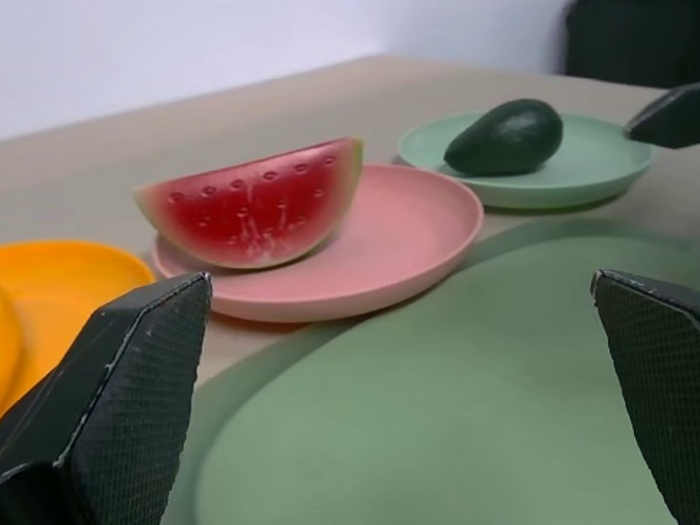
1. Which is closest to the camera between point 690,421 and point 246,385? Tell me briefly.
Point 690,421 is nearer.
2. Point 198,489 vs point 326,162, which is nearer the lens? Tell me briefly.
Point 198,489 is closer to the camera.
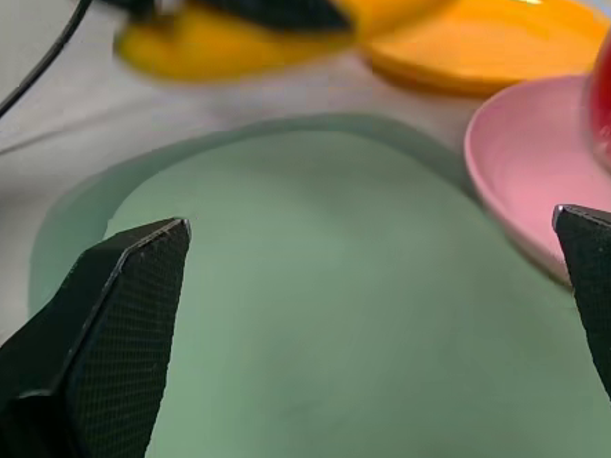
3. Which is closest to the camera between point 193,123 and point 417,442? Tell me briefly.
Point 417,442 is nearer.
4. Point 14,352 vs point 302,414, which is nearer the lens? Tell me briefly.
Point 14,352 is closer to the camera.
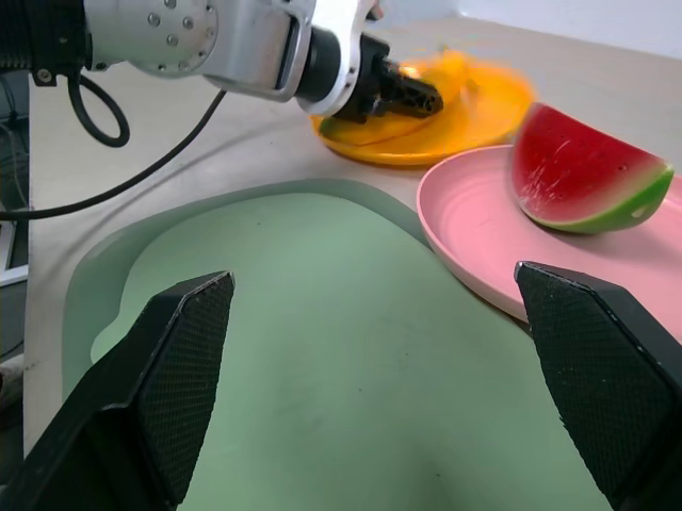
5. Which is closest to the camera between point 75,178 and point 438,246? Tell me briefly.
Point 438,246 is nearer.
6. Point 535,167 vs point 208,145, which is nearer the lens? Tell me briefly.
Point 535,167 is closer to the camera.
